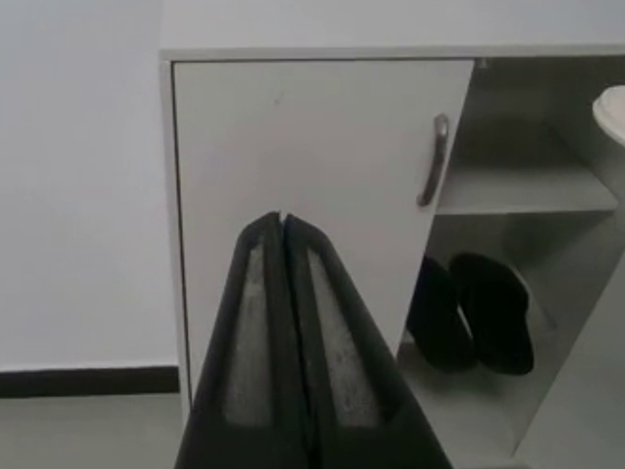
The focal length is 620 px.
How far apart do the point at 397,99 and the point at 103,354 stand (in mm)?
747

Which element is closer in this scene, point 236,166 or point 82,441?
point 236,166

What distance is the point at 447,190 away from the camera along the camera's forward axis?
70.4cm

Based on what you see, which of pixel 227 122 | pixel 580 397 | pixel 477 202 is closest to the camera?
pixel 227 122

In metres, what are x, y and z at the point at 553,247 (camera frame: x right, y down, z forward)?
(0.313, 0.019, 0.867)

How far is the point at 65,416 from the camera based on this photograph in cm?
104.6

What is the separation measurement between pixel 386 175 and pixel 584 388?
1.433 feet

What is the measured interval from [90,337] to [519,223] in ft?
2.322

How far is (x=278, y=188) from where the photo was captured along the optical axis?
552 mm

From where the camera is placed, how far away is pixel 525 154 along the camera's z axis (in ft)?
2.648

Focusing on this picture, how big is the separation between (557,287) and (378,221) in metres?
0.366

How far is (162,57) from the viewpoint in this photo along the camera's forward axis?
448mm

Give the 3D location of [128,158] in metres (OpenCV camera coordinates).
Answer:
(-0.250, -0.103, 0.823)

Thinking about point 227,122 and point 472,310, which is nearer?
point 227,122

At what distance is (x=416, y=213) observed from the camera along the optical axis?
0.604 meters

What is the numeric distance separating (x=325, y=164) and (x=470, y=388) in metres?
0.628

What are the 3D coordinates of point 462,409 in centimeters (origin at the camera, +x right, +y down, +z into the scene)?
(23.2, 27.6, 100.5)

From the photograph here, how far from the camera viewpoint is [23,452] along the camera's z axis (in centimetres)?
98.9

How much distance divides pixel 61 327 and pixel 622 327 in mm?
805

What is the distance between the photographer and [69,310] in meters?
0.973

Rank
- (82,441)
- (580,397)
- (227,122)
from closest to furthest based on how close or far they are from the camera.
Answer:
1. (227,122)
2. (580,397)
3. (82,441)

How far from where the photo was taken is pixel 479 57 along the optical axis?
1.694 feet
